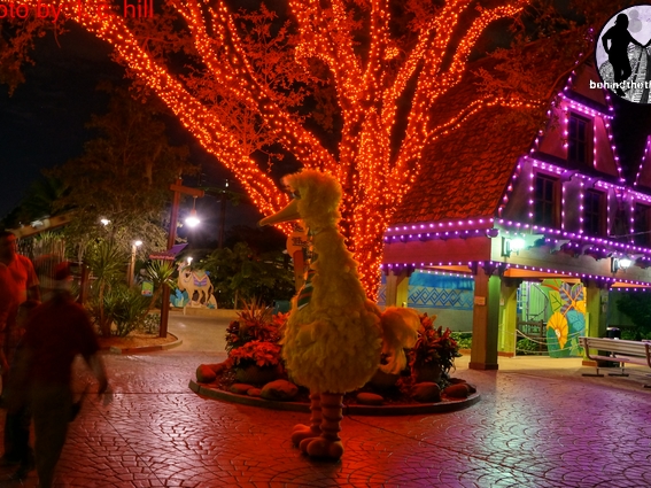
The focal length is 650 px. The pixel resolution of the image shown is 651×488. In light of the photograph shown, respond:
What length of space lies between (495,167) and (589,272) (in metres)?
4.98

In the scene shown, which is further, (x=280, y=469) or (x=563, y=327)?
(x=563, y=327)

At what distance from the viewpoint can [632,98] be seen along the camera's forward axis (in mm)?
12179

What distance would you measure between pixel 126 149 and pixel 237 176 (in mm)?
17942

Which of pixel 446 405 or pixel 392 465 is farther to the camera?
pixel 446 405

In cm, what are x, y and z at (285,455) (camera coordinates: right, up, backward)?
(-41, -217, -664)

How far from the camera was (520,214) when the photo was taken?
55.7ft

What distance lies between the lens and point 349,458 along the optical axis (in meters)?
6.65

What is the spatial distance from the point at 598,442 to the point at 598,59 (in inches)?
217

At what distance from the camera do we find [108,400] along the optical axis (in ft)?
15.6

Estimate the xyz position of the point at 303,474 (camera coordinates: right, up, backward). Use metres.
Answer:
(-0.20, -2.12, -5.93)

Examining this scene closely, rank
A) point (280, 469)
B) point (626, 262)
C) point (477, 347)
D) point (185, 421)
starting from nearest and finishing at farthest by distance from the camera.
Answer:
point (280, 469) < point (185, 421) < point (477, 347) < point (626, 262)

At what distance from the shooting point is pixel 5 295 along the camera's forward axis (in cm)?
733

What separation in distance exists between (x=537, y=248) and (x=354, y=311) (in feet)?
41.4

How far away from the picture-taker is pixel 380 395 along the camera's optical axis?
32.8 ft

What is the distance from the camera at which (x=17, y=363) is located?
488 cm

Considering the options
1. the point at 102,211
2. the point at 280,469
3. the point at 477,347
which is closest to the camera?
the point at 280,469

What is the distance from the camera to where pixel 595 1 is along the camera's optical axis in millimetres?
8796

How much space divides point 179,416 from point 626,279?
16.9 metres

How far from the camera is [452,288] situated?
23573 millimetres

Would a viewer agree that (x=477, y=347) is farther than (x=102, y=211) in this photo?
No

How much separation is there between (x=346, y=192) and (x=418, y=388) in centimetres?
361

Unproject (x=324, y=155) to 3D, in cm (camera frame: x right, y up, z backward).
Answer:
(-2, 161, -1177)
